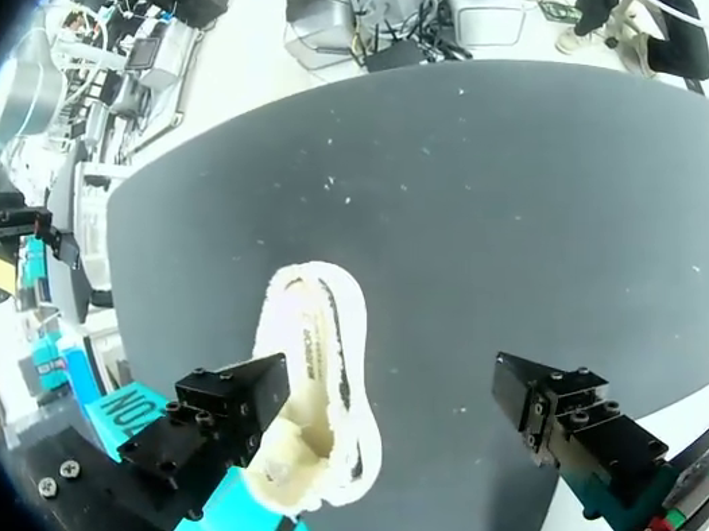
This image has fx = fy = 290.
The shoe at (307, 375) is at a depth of 247 mm.
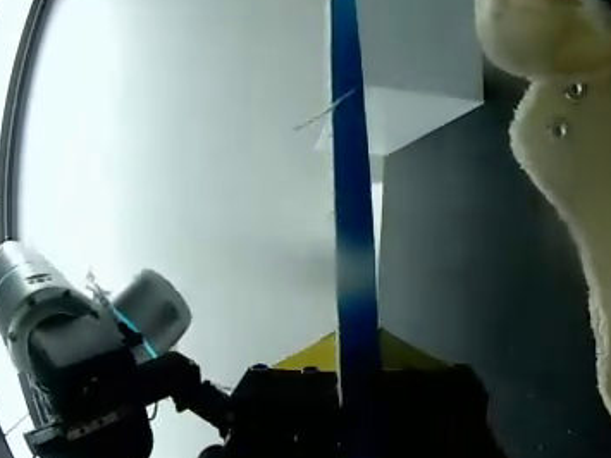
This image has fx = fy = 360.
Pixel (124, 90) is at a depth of 1393 mm.
